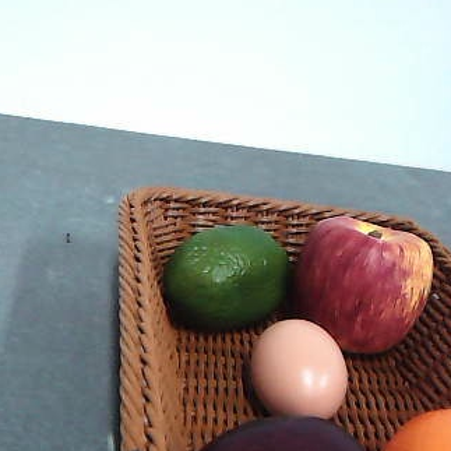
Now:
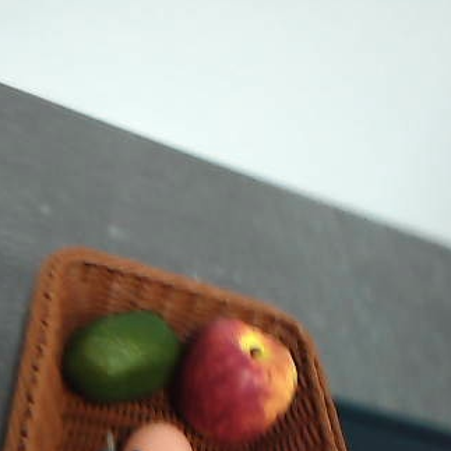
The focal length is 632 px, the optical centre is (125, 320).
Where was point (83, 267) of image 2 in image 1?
[162, 202]
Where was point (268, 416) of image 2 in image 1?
[411, 298]
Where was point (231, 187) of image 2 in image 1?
[291, 167]
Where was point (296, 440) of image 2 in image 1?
[450, 329]
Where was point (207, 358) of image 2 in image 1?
[323, 250]
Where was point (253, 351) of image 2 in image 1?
[373, 233]
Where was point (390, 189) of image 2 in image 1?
out of view
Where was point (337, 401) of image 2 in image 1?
out of view
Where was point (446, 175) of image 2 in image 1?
out of view
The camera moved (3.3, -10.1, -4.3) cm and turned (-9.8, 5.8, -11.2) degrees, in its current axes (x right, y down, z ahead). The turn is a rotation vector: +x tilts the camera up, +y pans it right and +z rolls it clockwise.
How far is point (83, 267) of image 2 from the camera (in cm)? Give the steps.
In image 1: (162, 202)
Lens distortion: small
With the camera's turn undone = (162, 202) rotated by (9.8, -5.8, 11.2) degrees = (133, 90)
Parallax in y = 90 - 267 = -177 px
Pixels from centre = 90 - 320 = -230 px
Depth = (focal length * move down - pixels from centre * move ahead) / parallax = (632 * (-10.1) - (-230) * (-4.3)) / (-177) = (-6383.2 - 989) / (-177) = -7372.2 / (-177) = 41.7 cm
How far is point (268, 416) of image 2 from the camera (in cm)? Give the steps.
In image 1: (411, 298)
Lens distortion: small
With the camera's turn undone = (411, 298) rotated by (9.8, -5.8, 11.2) degrees = (350, 241)
Parallax in y = 241 - 416 = -175 px
Pixels from centre = 241 - 320 = -79 px
Depth = (focal length * move down - pixels from centre * move ahead) / parallax = (632 * (-10.1) - (-79) * (-4.3)) / (-175) = (-6383.2 - 339.7) / (-175) = -6722.9 / (-175) = 38.4 cm
